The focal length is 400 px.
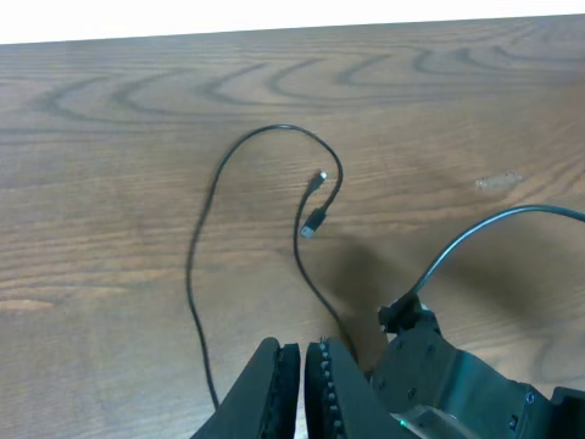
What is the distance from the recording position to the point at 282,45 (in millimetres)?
593

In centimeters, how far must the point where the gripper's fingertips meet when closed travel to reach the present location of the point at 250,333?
35.9

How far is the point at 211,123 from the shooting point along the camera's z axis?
1.725 feet

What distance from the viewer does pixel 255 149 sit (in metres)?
0.522

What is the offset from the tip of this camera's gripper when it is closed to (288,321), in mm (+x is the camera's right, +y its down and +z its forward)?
(-6, 82, 355)

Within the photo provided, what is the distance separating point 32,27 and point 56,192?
8.89 inches

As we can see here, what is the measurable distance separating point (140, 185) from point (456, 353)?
39.4cm

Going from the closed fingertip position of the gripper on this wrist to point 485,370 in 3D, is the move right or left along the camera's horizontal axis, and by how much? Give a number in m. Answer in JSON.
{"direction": "right", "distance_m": 0.106}

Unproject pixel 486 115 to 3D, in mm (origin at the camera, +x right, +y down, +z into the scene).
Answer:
(306, -164, 612)

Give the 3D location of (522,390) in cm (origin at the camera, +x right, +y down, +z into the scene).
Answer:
(13.2, 9.8, 22.2)

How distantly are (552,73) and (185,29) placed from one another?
615 mm

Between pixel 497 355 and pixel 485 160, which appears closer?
pixel 497 355

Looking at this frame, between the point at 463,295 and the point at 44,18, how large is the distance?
0.634 meters

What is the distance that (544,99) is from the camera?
2.123ft

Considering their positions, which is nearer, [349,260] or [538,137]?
[349,260]

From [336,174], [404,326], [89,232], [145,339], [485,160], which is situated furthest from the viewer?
[485,160]

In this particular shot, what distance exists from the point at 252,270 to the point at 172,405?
162 millimetres

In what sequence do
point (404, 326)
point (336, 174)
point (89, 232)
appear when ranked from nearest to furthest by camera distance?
point (404, 326), point (89, 232), point (336, 174)

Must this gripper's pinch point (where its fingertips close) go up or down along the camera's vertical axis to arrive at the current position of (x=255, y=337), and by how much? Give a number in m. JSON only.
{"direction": "down", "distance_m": 0.096}

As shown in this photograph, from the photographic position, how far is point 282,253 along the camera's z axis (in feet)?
1.567

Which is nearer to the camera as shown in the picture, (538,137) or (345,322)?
(345,322)

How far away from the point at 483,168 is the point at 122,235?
1.631 feet

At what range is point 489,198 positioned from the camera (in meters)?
0.556

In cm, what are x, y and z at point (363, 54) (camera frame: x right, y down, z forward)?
(11.2, -25.8, 61.4)

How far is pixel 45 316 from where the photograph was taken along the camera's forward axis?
1.353ft

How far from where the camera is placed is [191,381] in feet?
1.354

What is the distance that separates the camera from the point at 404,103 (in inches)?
23.32
